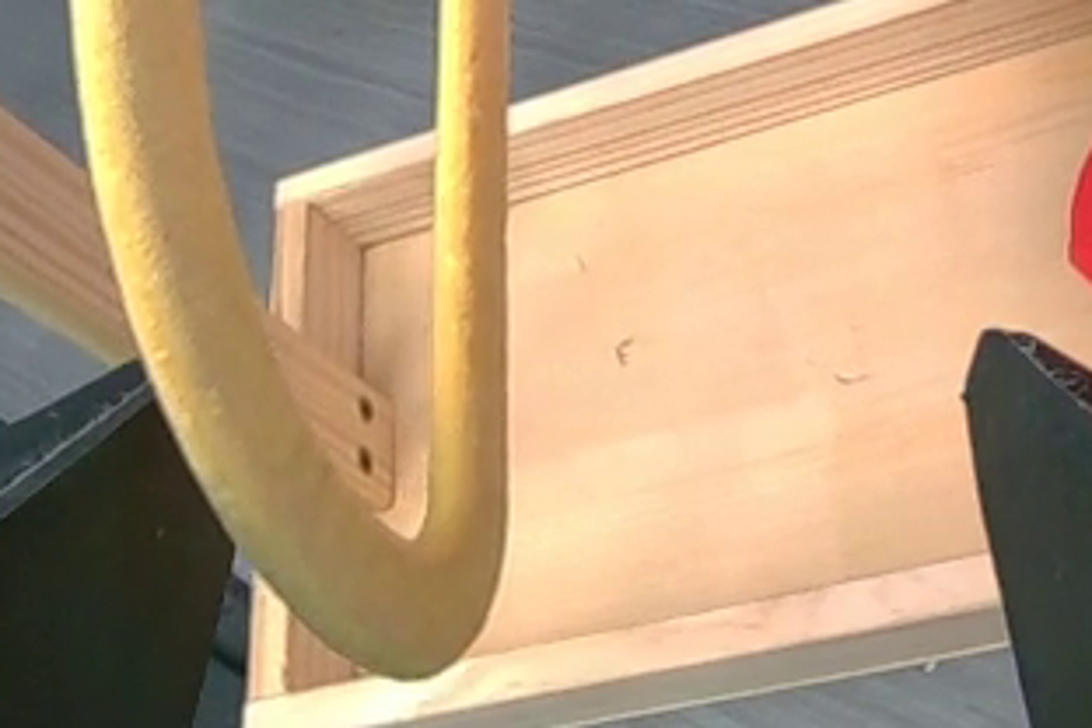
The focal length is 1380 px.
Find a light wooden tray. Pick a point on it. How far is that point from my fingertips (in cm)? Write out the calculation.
Where the fingertips would meet: pixel (606, 360), depth ≈ 14.9 cm
Light wooden tray: pixel (778, 222), depth ≈ 54.7 cm
Ahead = object depth − fingertip depth = 54.7 − 14.9 = 39.8 cm
Right of the fingertips ≈ 6.1 cm
Down from the fingertips ≈ -0.7 cm
Straight-line distance = √(ahead² + right² + down²) = √(39.8² + 6.1² + (-0.7)²) = 40.3 cm
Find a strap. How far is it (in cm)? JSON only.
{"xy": [397, 600], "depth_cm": 10.6}
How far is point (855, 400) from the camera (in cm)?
49.9
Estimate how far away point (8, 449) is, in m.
0.105
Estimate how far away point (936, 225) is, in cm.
52.2
